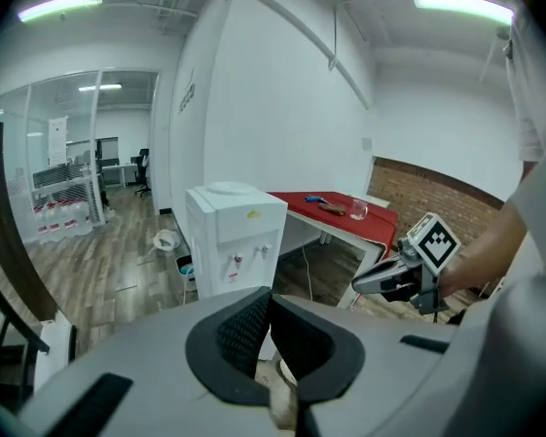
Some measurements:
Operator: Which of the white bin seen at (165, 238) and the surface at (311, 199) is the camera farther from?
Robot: the white bin seen at (165, 238)
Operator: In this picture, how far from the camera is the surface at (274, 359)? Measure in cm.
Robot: roughly 67.7 cm
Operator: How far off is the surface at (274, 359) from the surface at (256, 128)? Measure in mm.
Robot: roughly 1405 mm
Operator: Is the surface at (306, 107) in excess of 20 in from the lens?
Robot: yes
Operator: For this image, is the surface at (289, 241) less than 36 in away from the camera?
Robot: no
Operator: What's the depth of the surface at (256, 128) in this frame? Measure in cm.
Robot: roughly 81.1 cm
